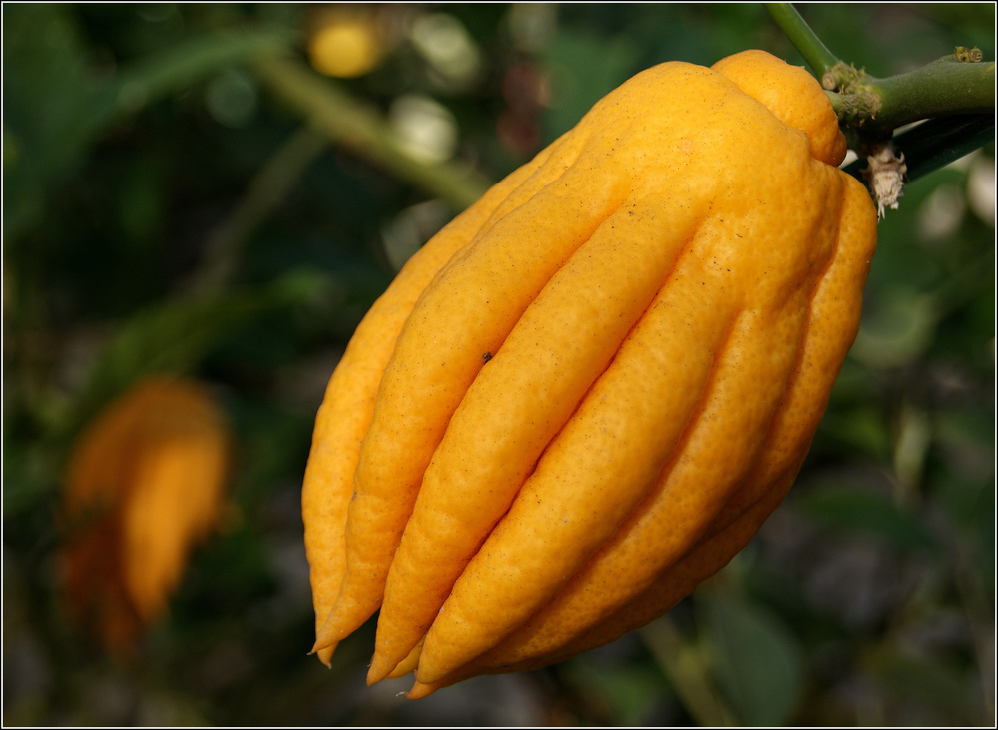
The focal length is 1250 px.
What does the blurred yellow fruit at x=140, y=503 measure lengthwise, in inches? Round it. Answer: My estimate is 5 in.
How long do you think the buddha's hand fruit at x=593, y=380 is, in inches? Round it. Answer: Probably 7 in.
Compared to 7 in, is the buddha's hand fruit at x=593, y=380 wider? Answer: no
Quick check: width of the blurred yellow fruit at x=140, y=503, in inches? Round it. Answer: The blurred yellow fruit at x=140, y=503: about 3 in.
